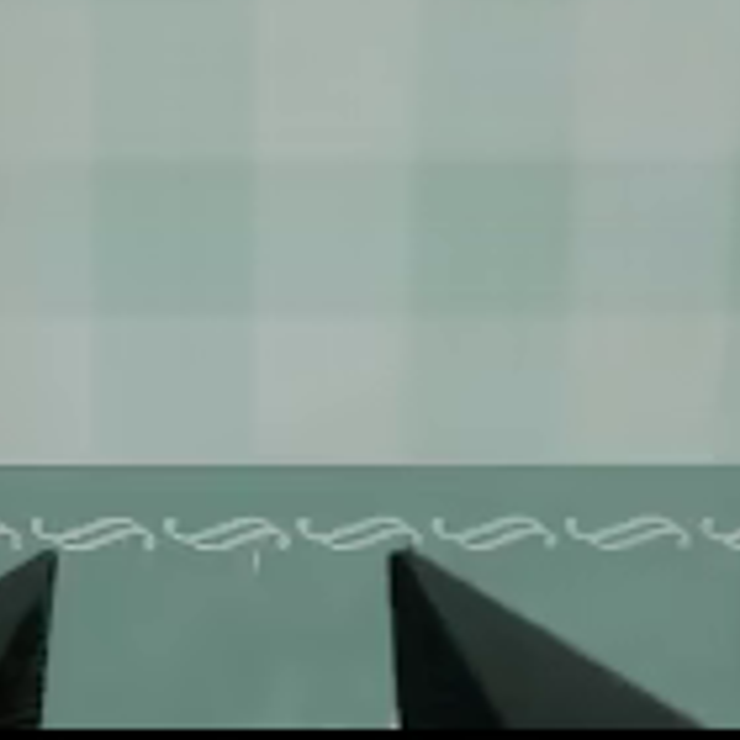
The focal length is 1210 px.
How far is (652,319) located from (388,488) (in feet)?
0.268

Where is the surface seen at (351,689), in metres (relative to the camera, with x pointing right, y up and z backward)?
(-0.005, -0.085, -0.326)

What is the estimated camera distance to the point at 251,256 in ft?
0.995

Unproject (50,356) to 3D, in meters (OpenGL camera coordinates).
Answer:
(-0.081, 0.003, -0.300)

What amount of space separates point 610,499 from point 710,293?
6.0 cm

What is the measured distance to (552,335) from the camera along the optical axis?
32.5 cm

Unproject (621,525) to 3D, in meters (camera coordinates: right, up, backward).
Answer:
(0.067, -0.042, -0.338)

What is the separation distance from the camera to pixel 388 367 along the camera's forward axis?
0.318 meters

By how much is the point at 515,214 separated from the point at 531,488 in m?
0.074

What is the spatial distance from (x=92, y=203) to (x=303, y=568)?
4.28 inches

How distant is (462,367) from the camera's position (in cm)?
32.3

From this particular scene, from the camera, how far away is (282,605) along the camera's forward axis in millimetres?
319

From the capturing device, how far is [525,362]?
325mm

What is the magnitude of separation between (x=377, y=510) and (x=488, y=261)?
0.230ft

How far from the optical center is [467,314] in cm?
32.0

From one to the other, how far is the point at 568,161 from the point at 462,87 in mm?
33

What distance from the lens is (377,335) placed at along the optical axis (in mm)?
315

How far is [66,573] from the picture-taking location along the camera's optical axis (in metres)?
0.312
